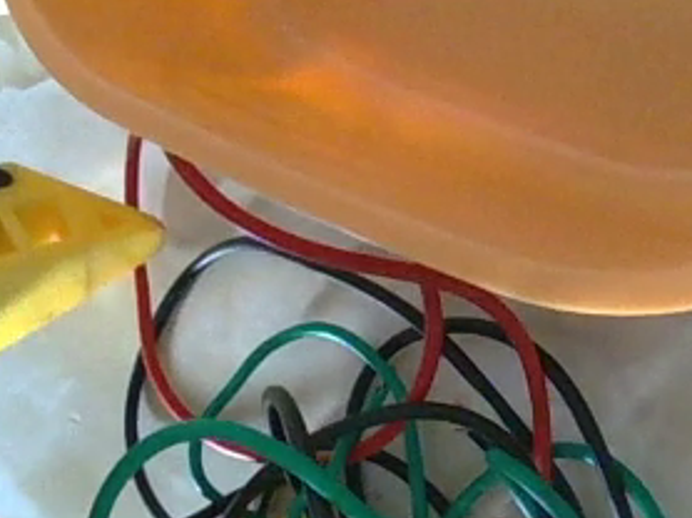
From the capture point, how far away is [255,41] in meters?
0.21

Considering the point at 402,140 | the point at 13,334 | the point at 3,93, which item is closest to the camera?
the point at 402,140

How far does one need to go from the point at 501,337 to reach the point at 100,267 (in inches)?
3.56

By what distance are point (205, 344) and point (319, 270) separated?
3.6 centimetres

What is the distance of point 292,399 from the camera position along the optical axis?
0.703ft

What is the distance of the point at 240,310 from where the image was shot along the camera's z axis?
8.88 inches

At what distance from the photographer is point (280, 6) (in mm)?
218

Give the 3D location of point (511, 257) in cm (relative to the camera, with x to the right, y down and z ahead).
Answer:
(2.2, 0.0, 12.9)

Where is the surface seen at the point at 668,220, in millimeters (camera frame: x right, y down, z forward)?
(56, -7, 168)

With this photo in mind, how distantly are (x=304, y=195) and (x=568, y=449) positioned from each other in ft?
0.26

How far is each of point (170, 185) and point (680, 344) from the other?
121 millimetres

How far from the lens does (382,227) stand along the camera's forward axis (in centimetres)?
13.6

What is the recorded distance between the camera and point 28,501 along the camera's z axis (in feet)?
0.84

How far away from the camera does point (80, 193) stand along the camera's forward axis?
0.699 feet

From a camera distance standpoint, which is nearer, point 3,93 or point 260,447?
point 260,447

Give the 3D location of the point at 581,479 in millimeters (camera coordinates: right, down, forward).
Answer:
(46, 43, 190)

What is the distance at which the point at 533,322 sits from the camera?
194 mm

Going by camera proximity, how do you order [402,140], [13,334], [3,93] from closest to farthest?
[402,140], [13,334], [3,93]

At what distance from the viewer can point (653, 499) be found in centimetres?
18.3

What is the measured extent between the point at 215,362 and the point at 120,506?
4.6 centimetres

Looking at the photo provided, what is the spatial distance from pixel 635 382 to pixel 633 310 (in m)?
0.07

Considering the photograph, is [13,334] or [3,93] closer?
[13,334]

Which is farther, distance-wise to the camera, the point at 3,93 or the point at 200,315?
the point at 3,93
